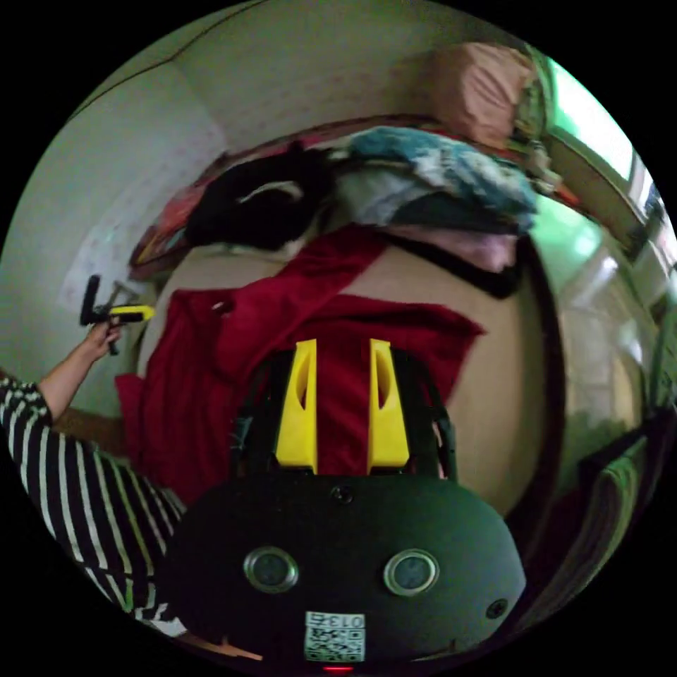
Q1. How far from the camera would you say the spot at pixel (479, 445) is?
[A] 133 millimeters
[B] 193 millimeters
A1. [B] 193 millimeters

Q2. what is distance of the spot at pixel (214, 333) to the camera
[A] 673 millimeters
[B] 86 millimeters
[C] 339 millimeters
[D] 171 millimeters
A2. [C] 339 millimeters

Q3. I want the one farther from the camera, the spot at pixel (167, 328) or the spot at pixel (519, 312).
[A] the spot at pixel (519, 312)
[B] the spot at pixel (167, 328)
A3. [B] the spot at pixel (167, 328)

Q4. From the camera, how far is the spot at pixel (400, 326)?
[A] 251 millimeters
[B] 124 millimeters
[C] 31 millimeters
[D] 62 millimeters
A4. [A] 251 millimeters

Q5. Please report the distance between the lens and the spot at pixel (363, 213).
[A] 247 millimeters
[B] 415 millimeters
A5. [A] 247 millimeters

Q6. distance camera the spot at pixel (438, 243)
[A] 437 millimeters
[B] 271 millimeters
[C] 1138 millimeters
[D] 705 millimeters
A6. [B] 271 millimeters

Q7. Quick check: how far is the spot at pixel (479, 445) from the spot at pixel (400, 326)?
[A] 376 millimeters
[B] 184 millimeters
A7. [B] 184 millimeters

